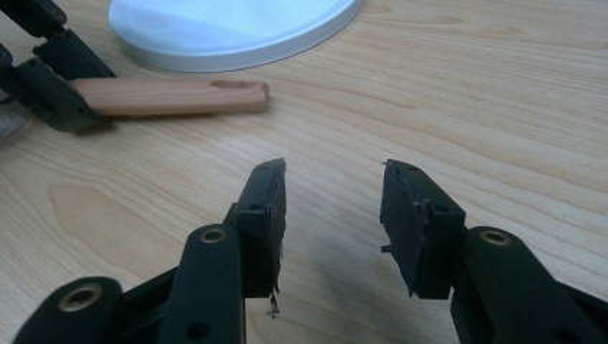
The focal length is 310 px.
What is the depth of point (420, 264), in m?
0.075
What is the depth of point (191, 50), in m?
0.202
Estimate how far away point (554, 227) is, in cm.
12.4
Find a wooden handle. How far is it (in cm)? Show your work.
Location: (116, 96)
Endpoints: (83, 96), (268, 96)
Apparent size = 268 − 83 = 185 px
True size ≈ 10.0 cm
Distance from the camera = focal length × true size ÷ apparent size = 310 × 10.0 ÷ 185 = 16.8 cm
